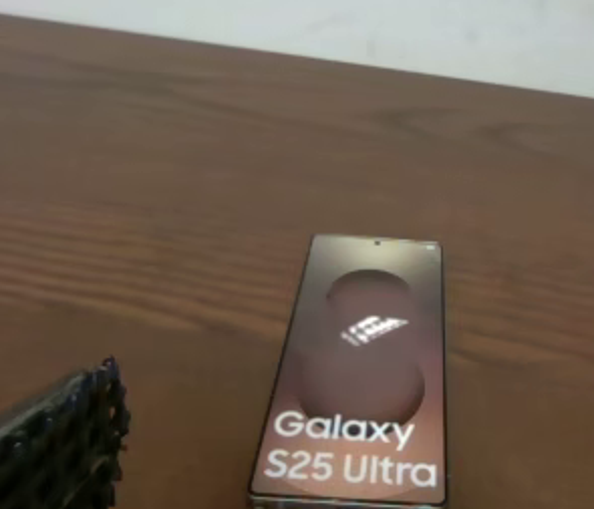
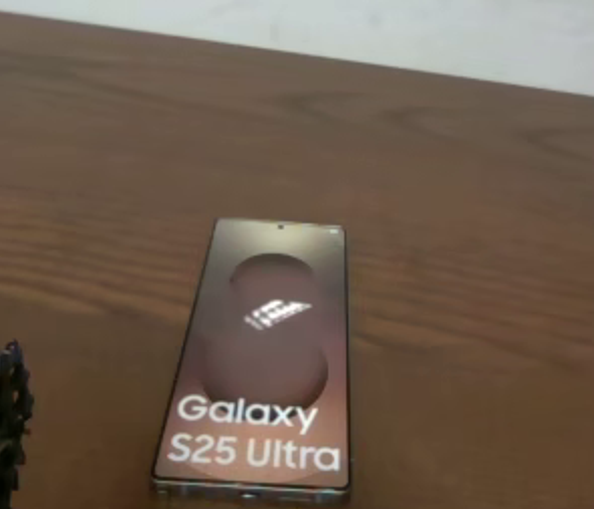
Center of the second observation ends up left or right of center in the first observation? right
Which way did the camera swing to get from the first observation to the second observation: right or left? right
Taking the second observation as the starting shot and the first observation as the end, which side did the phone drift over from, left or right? left
